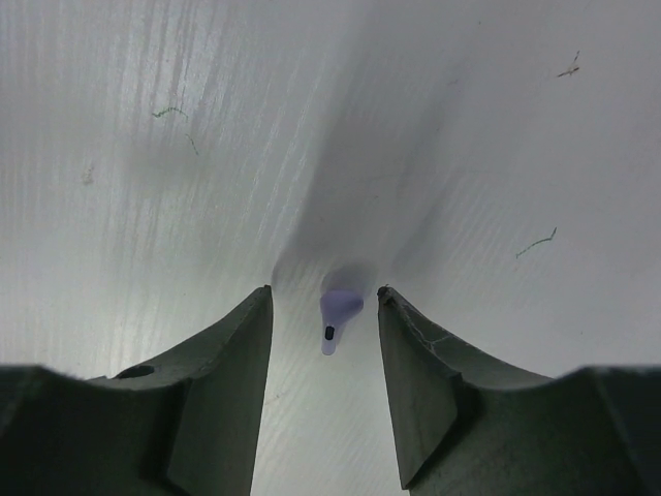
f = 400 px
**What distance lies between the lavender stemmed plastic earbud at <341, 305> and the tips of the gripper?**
0.007 metres

